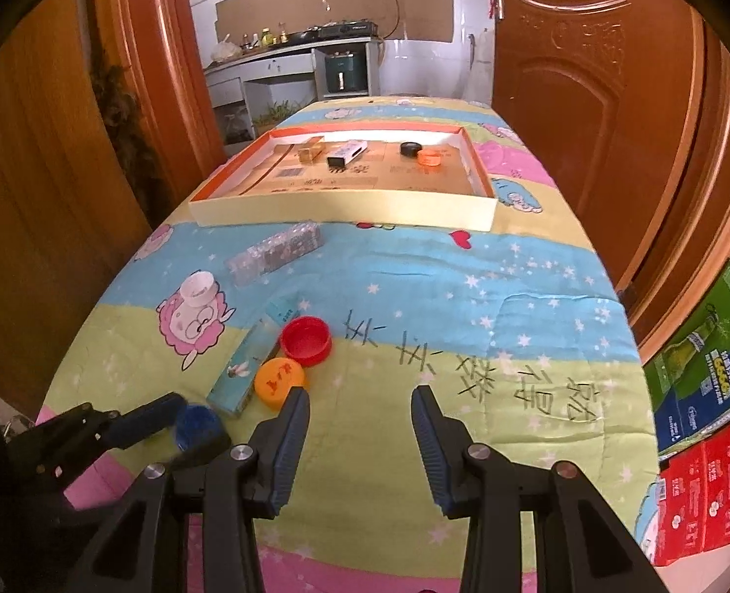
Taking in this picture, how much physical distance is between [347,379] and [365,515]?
0.247 ft

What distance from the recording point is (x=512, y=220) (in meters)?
0.260

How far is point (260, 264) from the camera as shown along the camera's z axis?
0.221 metres

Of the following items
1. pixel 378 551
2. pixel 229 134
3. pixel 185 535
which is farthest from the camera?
pixel 229 134

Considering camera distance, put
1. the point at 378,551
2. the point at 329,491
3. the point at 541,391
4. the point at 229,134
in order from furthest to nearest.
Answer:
1. the point at 229,134
2. the point at 541,391
3. the point at 329,491
4. the point at 378,551

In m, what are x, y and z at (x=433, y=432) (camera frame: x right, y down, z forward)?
(0.022, 0.042, 0.086)

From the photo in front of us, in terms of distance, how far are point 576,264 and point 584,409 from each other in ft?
0.450

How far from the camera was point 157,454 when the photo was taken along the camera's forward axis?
0.131 metres

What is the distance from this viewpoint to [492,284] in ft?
0.669

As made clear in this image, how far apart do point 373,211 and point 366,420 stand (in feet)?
0.571

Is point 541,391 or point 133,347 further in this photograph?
point 133,347

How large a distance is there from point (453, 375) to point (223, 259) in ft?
0.692

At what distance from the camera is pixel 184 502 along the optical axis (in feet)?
0.186

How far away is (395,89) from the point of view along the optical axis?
1.828 m

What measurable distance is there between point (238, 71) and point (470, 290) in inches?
82.41

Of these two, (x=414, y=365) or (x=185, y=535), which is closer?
(x=185, y=535)

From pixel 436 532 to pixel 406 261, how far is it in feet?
0.592

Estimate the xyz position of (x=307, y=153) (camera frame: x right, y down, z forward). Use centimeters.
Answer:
(-7.6, -19.2, 36.6)

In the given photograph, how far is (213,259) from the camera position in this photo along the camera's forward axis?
0.815ft

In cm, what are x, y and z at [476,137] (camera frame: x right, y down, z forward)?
(18.2, -26.3, 42.1)

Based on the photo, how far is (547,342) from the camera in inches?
6.65

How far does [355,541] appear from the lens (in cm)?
10.4

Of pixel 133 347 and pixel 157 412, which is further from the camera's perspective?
pixel 133 347
